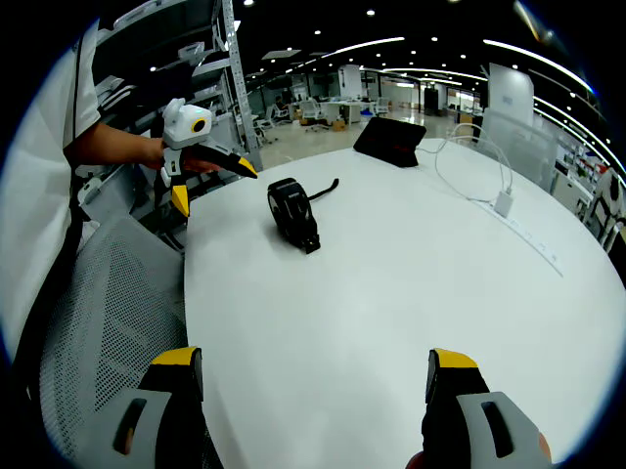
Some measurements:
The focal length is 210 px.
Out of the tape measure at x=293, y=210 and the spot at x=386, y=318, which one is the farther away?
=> The tape measure at x=293, y=210
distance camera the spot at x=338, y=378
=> 6.4 inches
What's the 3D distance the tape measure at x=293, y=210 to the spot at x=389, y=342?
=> 7.8 inches
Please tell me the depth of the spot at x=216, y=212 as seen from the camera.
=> 16.6 inches
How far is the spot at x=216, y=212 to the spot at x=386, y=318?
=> 15.8 inches
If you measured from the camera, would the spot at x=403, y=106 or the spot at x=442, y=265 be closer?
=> The spot at x=442, y=265
